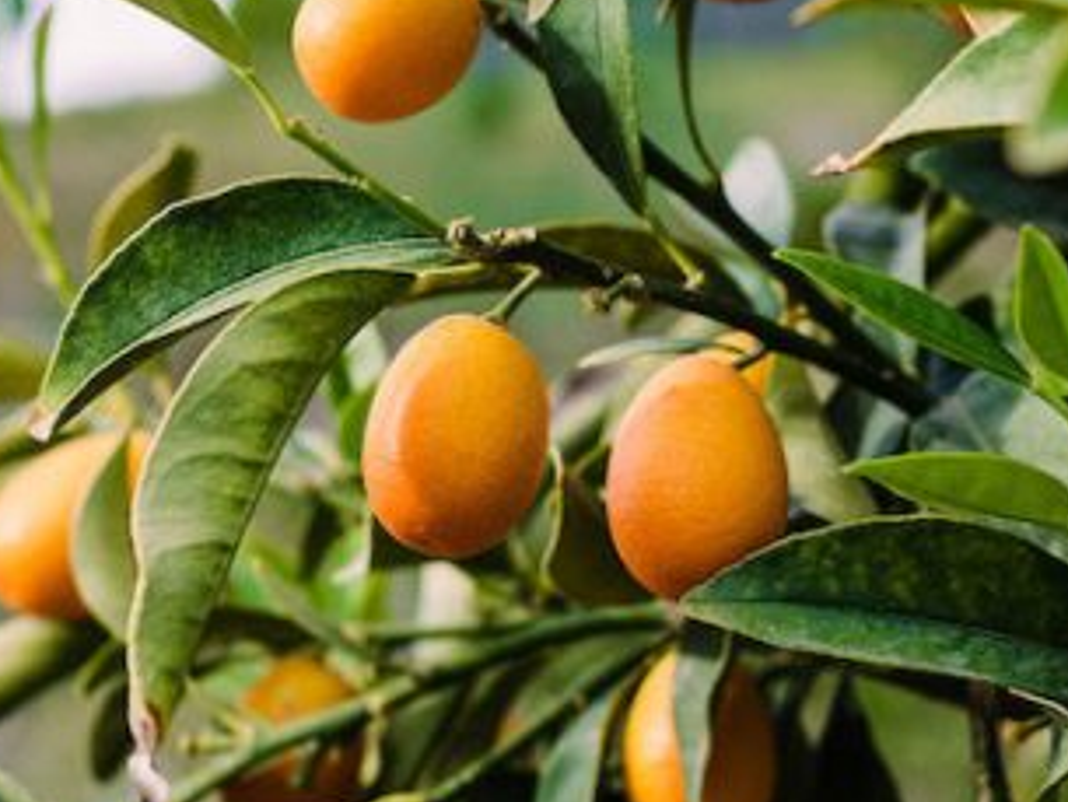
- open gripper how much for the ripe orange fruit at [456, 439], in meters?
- 0.027 meters
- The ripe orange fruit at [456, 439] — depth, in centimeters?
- It's roughly 60.7 centimeters from the lens.
